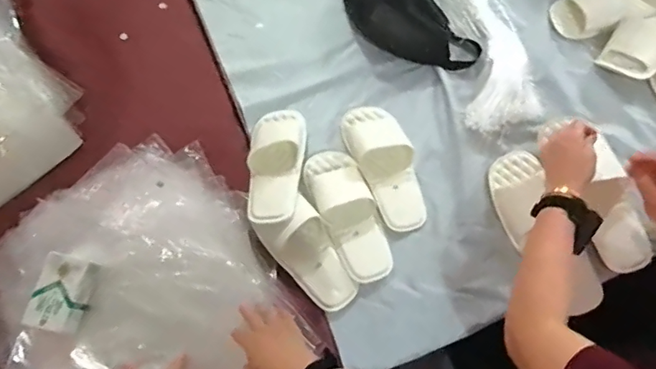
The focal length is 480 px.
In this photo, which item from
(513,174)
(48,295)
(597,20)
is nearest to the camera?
(48,295)

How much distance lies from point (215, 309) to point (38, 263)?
0.276 m

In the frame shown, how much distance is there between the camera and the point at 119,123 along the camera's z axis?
0.846 metres

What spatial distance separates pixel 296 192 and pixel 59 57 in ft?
1.664

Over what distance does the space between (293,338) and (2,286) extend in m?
0.452

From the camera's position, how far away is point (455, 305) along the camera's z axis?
74.6 cm

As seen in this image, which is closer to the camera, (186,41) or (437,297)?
(437,297)

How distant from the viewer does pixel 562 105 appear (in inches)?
33.70

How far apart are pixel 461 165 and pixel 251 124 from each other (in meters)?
0.373

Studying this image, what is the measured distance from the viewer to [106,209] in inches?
28.59

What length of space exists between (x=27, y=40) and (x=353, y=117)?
1.978 feet

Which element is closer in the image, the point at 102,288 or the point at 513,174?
the point at 102,288

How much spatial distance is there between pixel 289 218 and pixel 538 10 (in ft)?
2.047

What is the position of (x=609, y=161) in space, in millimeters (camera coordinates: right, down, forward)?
(445, -37, 764)

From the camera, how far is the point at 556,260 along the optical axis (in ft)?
1.991

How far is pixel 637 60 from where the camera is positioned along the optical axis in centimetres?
87.2

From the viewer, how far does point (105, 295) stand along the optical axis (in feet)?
2.343

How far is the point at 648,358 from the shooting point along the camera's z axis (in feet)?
3.082

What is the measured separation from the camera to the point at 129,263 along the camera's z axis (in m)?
0.696

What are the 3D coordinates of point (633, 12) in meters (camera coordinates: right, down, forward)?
(0.568, -0.318, 0.897)

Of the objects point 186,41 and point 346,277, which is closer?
point 346,277

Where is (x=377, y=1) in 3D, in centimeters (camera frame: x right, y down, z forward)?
(9.3, -34.3, 90.8)

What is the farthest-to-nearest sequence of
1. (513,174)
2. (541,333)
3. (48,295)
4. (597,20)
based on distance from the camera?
(597,20) → (513,174) → (48,295) → (541,333)
